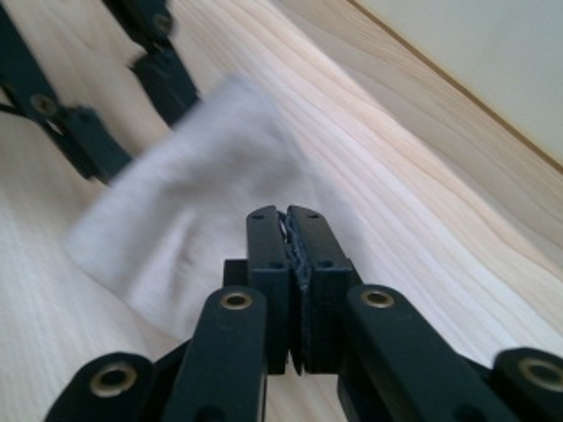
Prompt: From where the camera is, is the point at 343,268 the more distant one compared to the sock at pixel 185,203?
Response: nope

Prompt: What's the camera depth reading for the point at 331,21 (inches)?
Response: 9.0

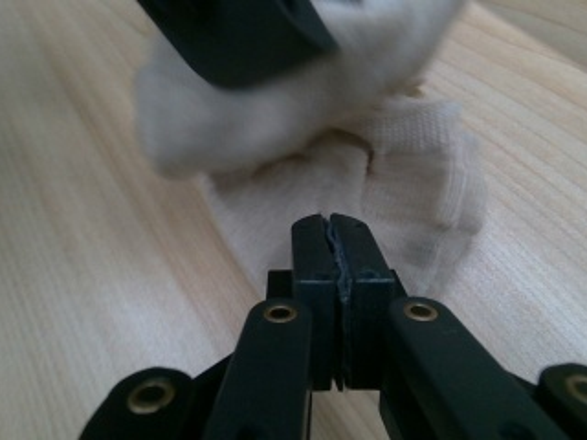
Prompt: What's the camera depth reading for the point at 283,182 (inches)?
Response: 4.7

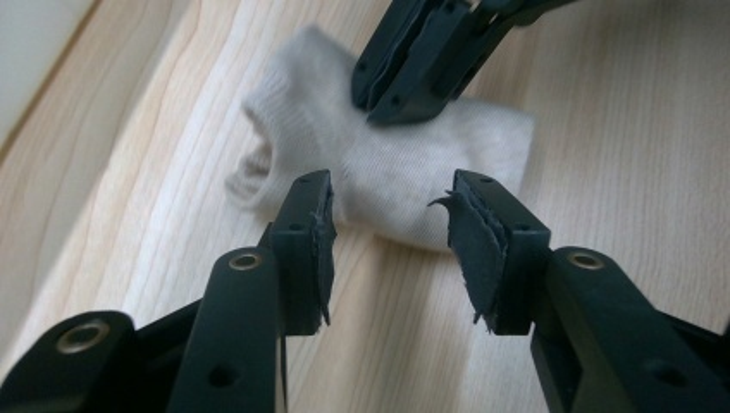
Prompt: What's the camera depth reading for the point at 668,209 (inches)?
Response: 5.3

